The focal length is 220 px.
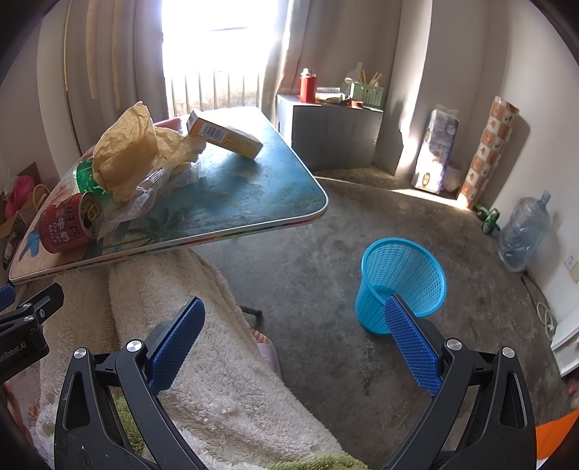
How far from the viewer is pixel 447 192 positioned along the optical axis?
1.243 meters

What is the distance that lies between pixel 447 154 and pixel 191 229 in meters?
1.408

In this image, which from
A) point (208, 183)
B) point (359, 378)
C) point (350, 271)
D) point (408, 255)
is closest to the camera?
point (208, 183)

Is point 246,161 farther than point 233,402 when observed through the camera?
Yes

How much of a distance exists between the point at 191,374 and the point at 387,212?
1.073 m

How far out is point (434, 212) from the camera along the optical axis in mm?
1082

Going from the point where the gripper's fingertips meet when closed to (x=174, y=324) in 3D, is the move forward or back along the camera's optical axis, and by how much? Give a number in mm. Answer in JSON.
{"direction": "back", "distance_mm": 50}

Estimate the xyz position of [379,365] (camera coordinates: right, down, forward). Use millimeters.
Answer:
(241, 364, 530)

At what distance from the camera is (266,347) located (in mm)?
527

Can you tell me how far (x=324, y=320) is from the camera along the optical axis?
63.2 centimetres

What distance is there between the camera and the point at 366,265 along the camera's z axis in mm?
575

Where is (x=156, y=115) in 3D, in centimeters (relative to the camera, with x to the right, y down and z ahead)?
(-76.5, -67.6, 90.0)

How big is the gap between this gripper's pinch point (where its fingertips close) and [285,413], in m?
0.103

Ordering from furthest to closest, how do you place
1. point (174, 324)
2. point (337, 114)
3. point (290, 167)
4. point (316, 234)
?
point (337, 114) > point (316, 234) > point (290, 167) > point (174, 324)

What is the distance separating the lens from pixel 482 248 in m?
0.908

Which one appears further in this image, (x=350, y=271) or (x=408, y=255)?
(x=350, y=271)

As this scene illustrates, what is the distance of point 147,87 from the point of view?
0.769 m

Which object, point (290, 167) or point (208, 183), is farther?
point (290, 167)

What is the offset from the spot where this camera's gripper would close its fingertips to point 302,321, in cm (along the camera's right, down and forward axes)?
(1.9, 21.0, 49.7)

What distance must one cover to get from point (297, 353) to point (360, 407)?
0.240 m

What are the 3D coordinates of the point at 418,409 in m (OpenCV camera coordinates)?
(0.352, 0.490, 0.418)

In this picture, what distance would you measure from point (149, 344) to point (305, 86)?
3.829 ft

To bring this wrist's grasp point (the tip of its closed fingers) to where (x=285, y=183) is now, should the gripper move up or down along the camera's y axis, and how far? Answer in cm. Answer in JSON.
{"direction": "up", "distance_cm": 10.6}

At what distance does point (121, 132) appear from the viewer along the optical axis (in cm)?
18.3

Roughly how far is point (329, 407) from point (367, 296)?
0.317m

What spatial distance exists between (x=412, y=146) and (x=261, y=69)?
1.049 meters

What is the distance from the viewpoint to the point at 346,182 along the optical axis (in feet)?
3.936
